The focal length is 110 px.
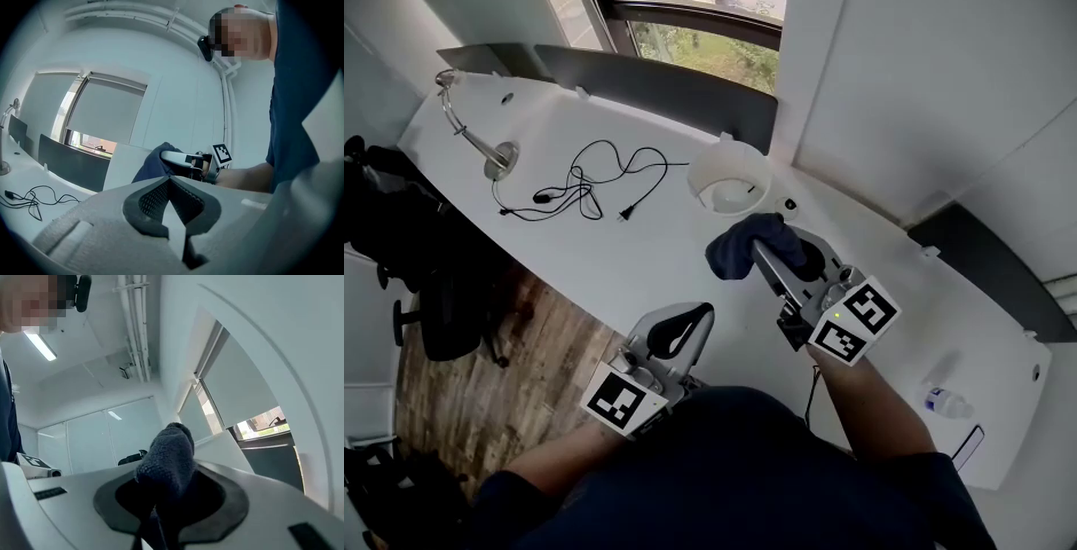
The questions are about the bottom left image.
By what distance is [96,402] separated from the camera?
8.680ft

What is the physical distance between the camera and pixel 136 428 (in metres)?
2.588

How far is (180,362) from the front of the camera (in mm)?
1063

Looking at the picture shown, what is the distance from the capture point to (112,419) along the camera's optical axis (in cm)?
258.6

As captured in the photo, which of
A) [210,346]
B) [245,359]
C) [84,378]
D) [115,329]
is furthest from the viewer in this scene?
[84,378]

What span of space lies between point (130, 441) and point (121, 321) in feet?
8.951

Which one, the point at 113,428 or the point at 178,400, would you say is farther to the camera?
the point at 113,428

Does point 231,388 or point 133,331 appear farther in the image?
point 133,331

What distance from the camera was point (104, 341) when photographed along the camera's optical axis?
7.345 feet

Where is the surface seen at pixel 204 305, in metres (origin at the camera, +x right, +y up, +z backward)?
(0.174, 0.587, -0.450)

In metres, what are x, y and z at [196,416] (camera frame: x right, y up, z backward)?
(0.340, -0.064, -1.559)

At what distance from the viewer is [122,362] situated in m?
3.012

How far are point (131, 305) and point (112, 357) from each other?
2249 millimetres

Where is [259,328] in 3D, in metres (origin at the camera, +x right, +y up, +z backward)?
(0.306, 0.289, -0.265)

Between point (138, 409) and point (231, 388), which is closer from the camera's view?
point (231, 388)

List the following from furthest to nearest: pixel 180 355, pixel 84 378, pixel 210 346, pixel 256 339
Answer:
pixel 84 378 → pixel 180 355 → pixel 210 346 → pixel 256 339

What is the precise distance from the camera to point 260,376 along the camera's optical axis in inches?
20.30

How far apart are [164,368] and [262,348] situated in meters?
1.834

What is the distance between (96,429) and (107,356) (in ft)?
7.082

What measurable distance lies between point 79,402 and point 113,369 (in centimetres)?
133.5

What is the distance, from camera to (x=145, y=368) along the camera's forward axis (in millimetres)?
2462

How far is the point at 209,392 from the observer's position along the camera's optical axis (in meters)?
1.159

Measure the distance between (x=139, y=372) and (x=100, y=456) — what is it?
7.119 ft
